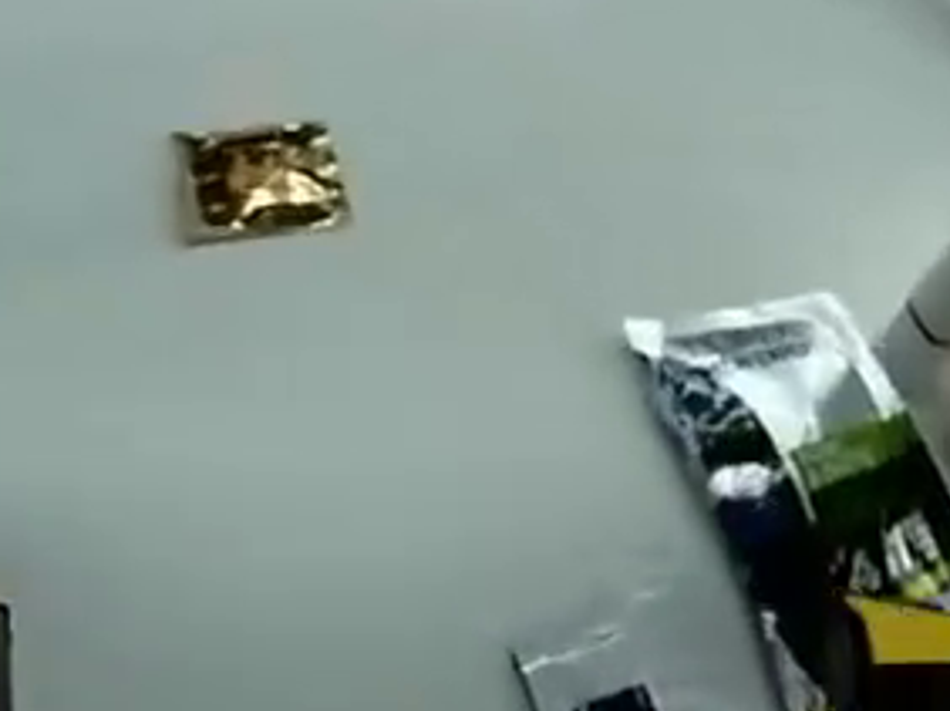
(1) Could you check if the green-and-black sachet at [810, 470] is to the left or right of the gold sachet at [261, 180] in this image?
Solution: right
(2) Is the gold sachet at [261, 180] under 2.7 cm wide? (yes/no)
Solution: no
(3) The green-and-black sachet at [810, 470] remains still. In the picture, must the gold sachet at [261, 180] travel down or up to get to it?
Solution: down
